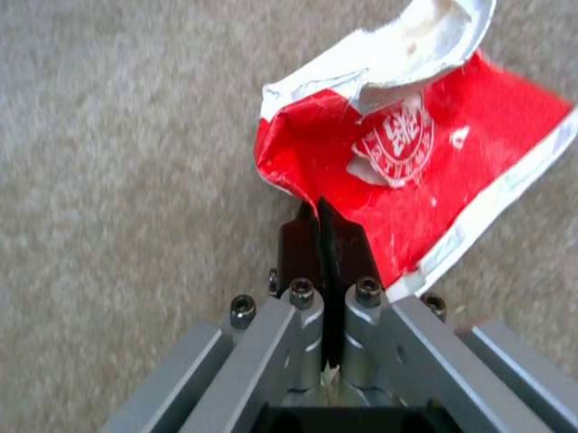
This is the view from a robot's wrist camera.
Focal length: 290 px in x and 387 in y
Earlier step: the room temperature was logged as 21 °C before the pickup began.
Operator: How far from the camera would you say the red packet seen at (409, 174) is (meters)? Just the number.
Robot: 0.130
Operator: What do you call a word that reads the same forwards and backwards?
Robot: A palindrome.
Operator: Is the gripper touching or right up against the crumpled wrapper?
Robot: Yes, at its edge.
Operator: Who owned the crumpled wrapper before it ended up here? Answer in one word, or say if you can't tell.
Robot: Unknown
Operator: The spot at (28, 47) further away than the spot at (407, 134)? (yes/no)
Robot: yes
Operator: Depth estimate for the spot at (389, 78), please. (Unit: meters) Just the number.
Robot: 0.114
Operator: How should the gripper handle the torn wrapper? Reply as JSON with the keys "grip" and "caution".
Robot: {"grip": "pinch a folded edge firmly", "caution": "lift slowly so it doesn't tear further or spill anything left inside"}
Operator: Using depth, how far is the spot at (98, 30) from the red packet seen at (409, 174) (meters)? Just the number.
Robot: 0.195
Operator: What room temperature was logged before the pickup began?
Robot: 21 °C
